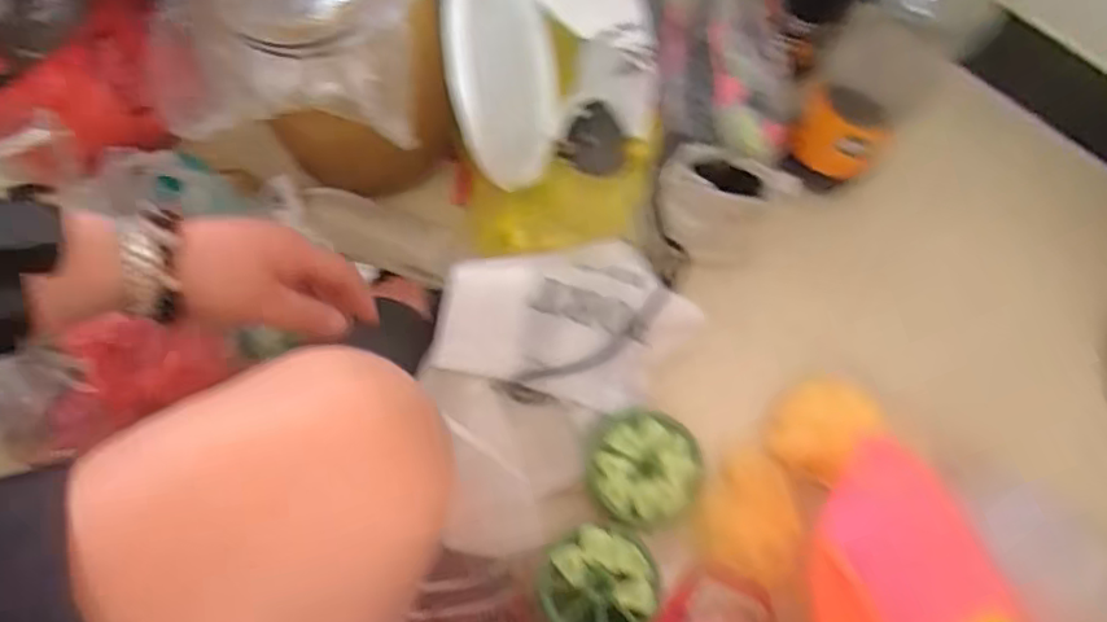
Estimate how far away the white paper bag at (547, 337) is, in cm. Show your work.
Opposite edges: (450, 269), (690, 332)
True size ~ 24.3 cm
Size in the image = sqrt((690 - 450)**2 + (332 - 269)**2) = 248 px
Focal length ~ 730 px
Depth = focal length * true size / size in the image = 730 * 24.3 / 248 = 71.5 cm
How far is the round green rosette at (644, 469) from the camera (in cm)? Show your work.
Opposite edges: (644, 409), (644, 530)
True size ~ 11.5 cm
Size in the image = 530 - 409 = 121 px
Depth = focal length * true size / size in the image = 730 * 11.5 / 121 = 69.4 cm
